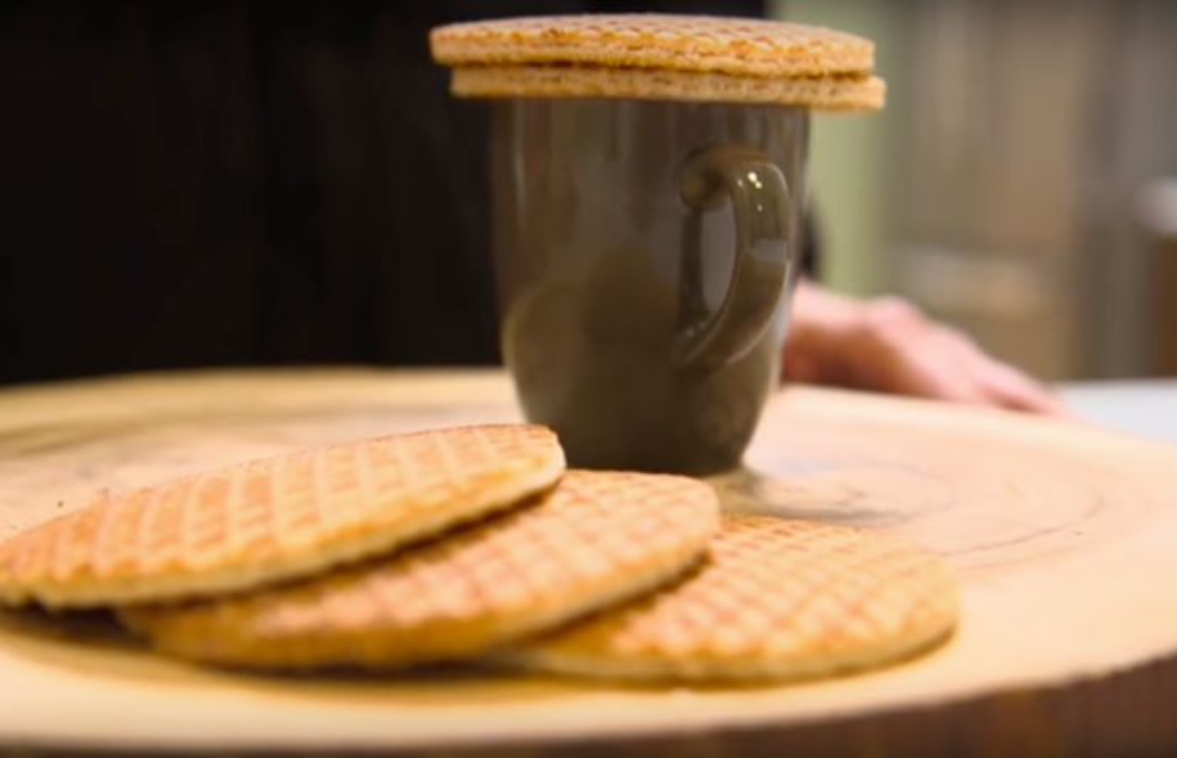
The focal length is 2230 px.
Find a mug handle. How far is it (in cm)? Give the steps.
Pixel: (750, 256)
Edge pixels: (718, 368), (745, 145)
Span in the image = sqrt((745 - 718)**2 + (368 - 145)**2) = 225 px
Physical span ~ 5.2 cm
Distance from the camera = focal length * physical span / span in the image = 2230 * 5.2 / 225 = 51.5 cm
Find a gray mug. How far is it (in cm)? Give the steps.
Pixel: (645, 270)
Edge pixels: (645, 101), (649, 469)
Span in the image = sqrt((649 - 645)**2 + (469 - 101)**2) = 368 px
Physical span ~ 8.8 cm
Distance from the camera = focal length * physical span / span in the image = 2230 * 8.8 / 368 = 53.3 cm
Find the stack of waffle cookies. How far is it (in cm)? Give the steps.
Pixel: (662, 61)
Edge pixels: (433, 51), (871, 68)
Span in the image = sqrt((871 - 433)**2 + (68 - 51)**2) = 438 px
Physical span ~ 10.0 cm
Distance from the camera = focal length * physical span / span in the image = 2230 * 10.0 / 438 = 50.9 cm
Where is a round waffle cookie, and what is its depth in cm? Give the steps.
Pixel: (458, 583)
Edge pixels: (160, 649), (716, 517)
Span in the image = sqrt((716 - 160)**2 + (649 - 517)**2) = 571 px
Physical span ~ 10.3 cm
Distance from the camera = focal length * physical span / span in the image = 2230 * 10.3 / 571 = 40.2 cm
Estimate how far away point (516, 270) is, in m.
0.561
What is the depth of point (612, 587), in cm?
40.3
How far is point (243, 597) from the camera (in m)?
0.406
